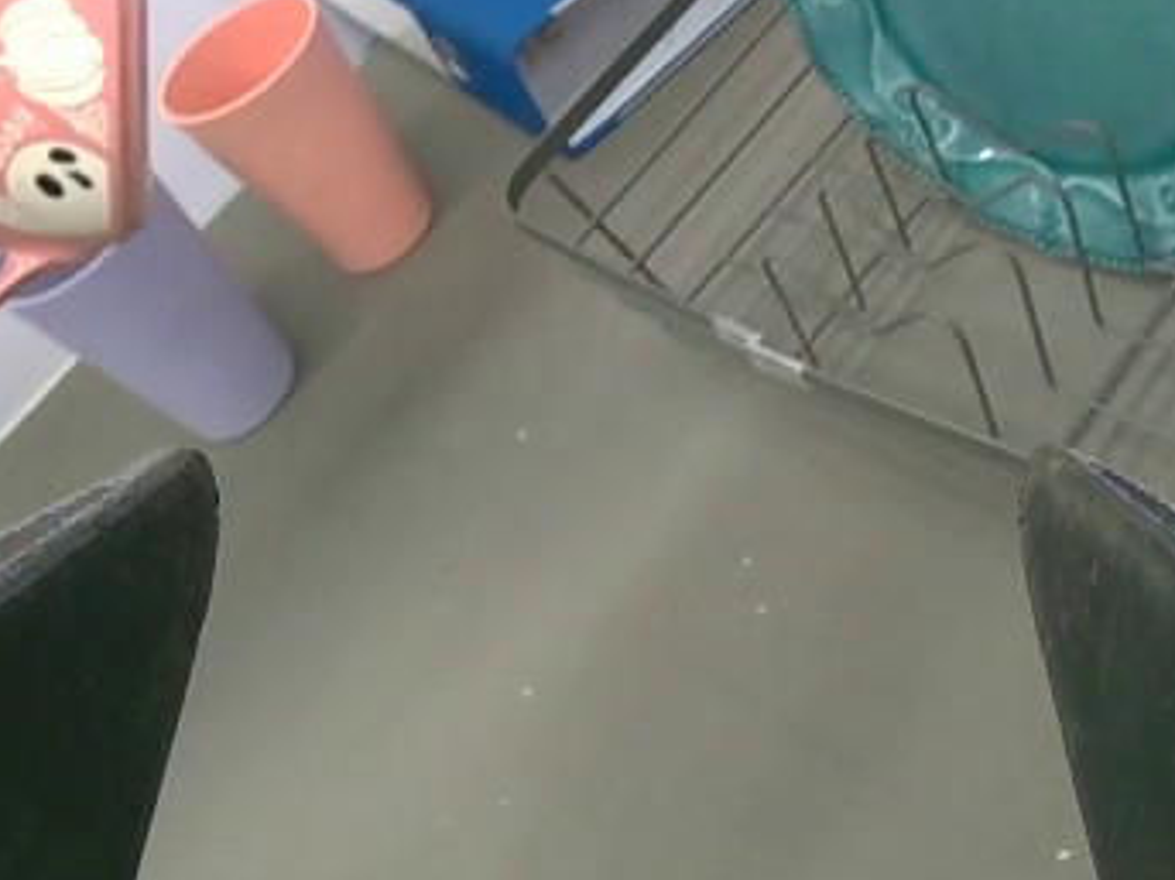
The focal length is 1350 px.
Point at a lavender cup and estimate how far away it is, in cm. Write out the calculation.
Position in the image: (176, 323)
Edge pixels: (113, 381), (238, 279)
Apparent size = √((238 − 113)² + (381 − 279)²) = 161 px
Real size ≈ 7.1 cm
Depth = focal length × real size ÷ apparent size = 1350 × 7.1 ÷ 161 = 59.5 cm
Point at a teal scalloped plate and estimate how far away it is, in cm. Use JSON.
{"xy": [1063, 15], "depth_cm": 44.8}
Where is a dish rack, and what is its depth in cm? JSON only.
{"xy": [926, 323], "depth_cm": 52.6}
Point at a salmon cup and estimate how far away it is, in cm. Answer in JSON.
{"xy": [292, 131], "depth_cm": 60.4}
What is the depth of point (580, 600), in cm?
51.1
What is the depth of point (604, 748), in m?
0.466
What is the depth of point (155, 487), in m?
0.130
